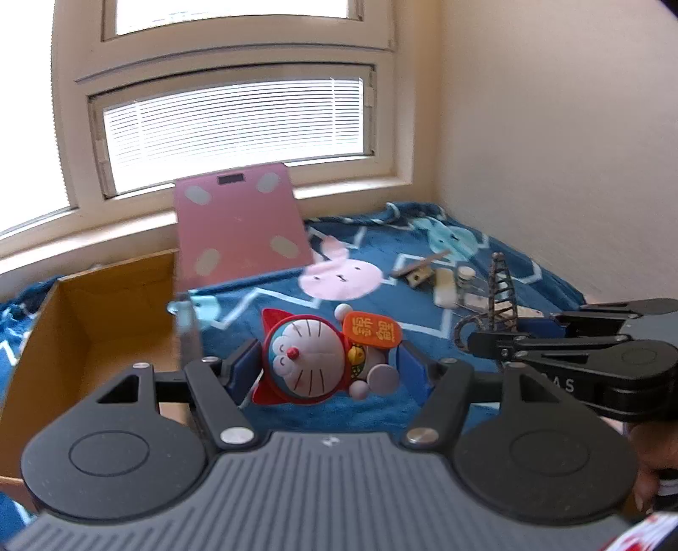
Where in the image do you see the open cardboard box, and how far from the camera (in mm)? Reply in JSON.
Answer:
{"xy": [98, 314], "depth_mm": 392}

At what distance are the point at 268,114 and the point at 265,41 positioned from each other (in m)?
0.181

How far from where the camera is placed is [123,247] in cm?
57.3

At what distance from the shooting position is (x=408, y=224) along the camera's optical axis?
2.415ft

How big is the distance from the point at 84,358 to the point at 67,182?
0.445 m

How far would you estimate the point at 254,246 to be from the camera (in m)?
0.610

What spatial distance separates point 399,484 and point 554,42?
687 millimetres

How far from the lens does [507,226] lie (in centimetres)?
61.7

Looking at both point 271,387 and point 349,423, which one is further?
point 349,423

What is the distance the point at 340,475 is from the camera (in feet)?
0.160

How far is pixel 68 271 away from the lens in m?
0.532

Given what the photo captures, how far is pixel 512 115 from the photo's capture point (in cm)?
52.0

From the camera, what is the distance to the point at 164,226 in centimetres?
59.6

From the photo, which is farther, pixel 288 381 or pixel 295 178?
pixel 295 178

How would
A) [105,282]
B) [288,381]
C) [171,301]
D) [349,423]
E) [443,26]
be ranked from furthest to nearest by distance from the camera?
[443,26], [171,301], [105,282], [349,423], [288,381]

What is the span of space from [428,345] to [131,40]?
0.814 meters

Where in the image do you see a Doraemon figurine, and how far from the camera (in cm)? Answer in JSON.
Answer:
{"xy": [314, 360], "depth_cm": 13.6}

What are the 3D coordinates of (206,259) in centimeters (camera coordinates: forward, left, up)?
(57.7, 23.8, 1.8)

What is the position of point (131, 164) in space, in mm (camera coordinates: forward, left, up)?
(597, 457, 240)
